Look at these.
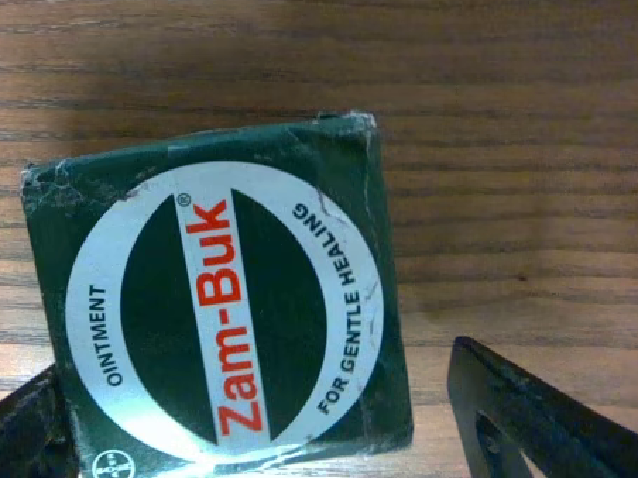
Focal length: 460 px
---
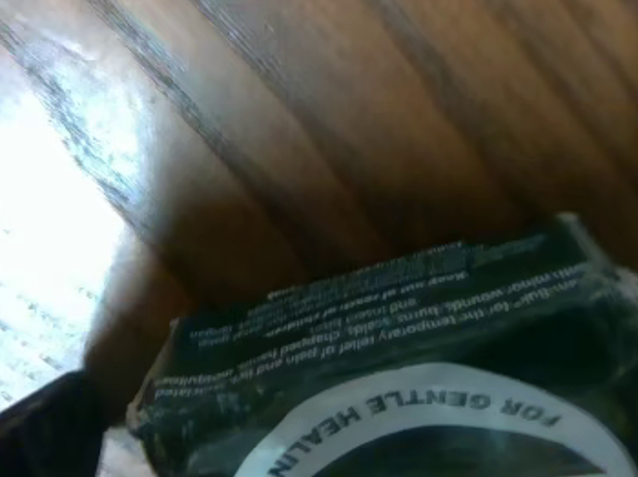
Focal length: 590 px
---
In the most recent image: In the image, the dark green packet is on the right.
